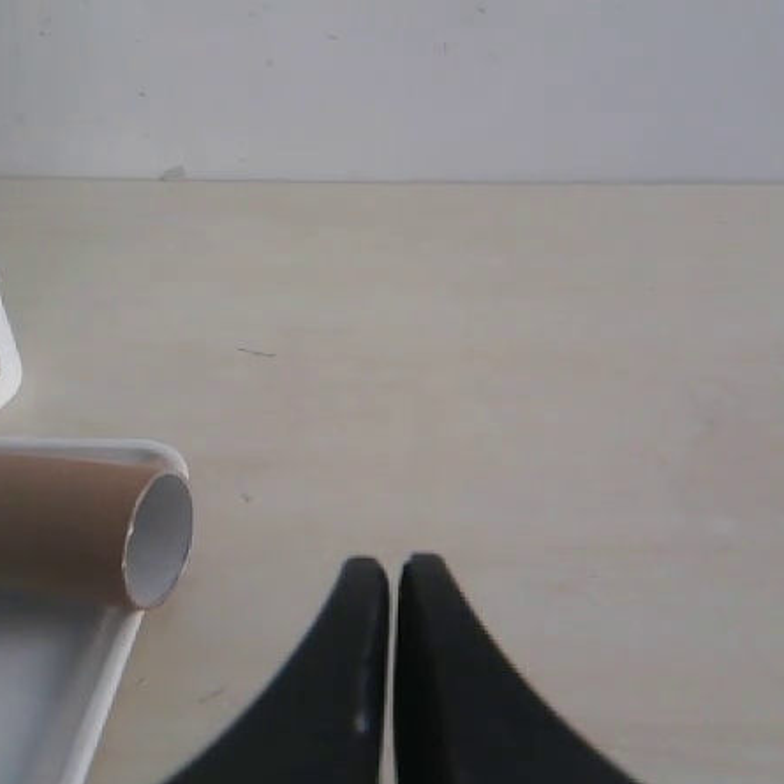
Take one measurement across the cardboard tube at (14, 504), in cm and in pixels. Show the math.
Physical size ≈ 4.8 cm
Opposite edges: (6, 588), (19, 455)
Size in pixels = √((19 − 6)² + (588 − 455)²) = 134 px
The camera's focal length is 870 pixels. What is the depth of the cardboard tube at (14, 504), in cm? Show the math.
Depth = focal length × physical size ÷ size in pixels = 870 × 4.8 ÷ 134 = 31.2 cm
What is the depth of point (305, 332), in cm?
49.4
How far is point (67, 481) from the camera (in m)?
0.30
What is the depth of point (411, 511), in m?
0.38
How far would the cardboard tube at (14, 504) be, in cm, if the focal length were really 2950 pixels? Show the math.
Depth = focal length × physical size ÷ size in pixels = 2950 × 4.8 ÷ 134 = 105.7 cm
